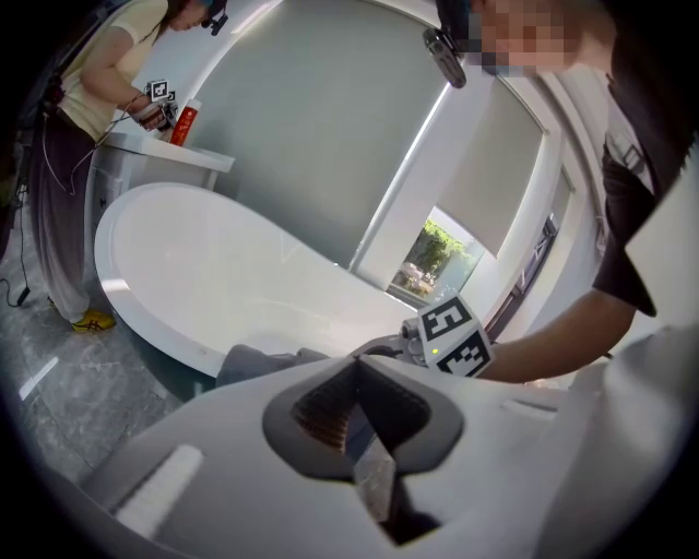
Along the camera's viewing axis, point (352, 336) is 35.2 inches out.
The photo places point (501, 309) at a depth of 46.6 inches.
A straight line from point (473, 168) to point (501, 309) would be 48.2 inches long.
